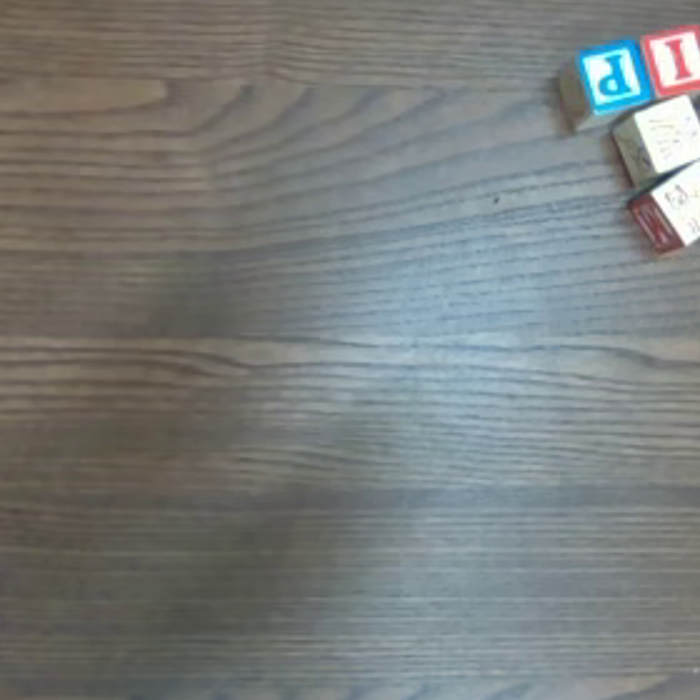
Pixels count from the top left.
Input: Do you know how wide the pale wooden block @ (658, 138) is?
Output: 3.7 cm
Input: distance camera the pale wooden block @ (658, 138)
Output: 37.6 cm
